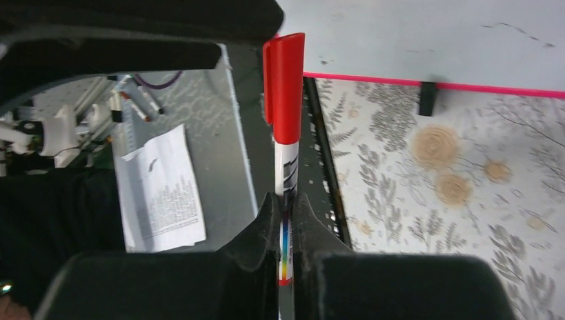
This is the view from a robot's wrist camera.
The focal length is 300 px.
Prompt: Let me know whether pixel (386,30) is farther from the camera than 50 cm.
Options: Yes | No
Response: No

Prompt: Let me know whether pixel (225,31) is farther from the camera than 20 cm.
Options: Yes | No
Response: No

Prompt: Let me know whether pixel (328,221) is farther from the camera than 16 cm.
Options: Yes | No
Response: Yes

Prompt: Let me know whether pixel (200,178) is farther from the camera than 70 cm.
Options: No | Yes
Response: No

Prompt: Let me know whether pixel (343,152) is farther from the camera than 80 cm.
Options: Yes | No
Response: No

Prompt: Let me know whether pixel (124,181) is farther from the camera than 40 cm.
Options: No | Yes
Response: Yes

